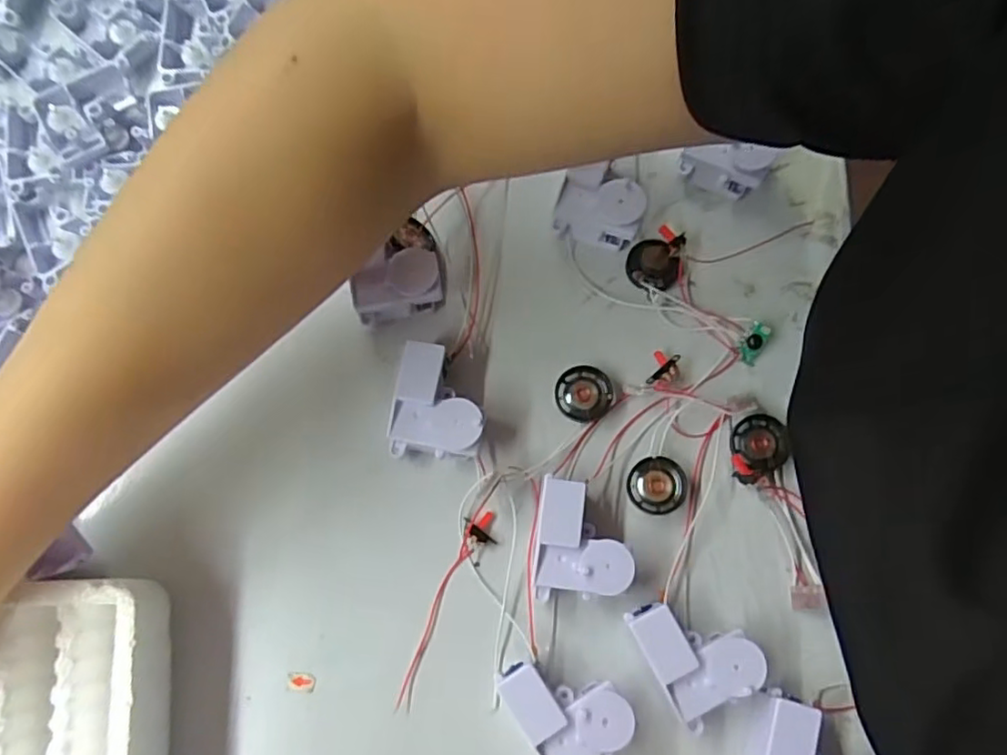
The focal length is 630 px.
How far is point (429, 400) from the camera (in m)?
0.269
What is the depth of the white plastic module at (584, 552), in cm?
26.8
